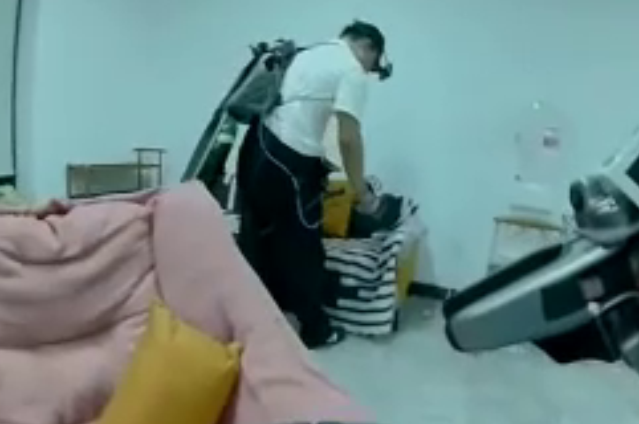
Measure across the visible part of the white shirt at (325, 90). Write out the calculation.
Real size ~ 44.8 cm
Opposite edges: (278, 137), (357, 59)
Apparent size = sqrt((357 - 278)**2 + (137 - 59)**2) = 111 px
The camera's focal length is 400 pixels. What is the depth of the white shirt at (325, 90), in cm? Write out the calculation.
Distance = focal length * real size / apparent size = 400 * 44.8 / 111 = 161.4 cm
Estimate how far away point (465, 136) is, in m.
2.308
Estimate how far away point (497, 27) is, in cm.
211.5
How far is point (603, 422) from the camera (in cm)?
133.1
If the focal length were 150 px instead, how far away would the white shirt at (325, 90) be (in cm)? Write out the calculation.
Distance = focal length * real size / apparent size = 150 * 44.8 / 111 = 60.5 cm
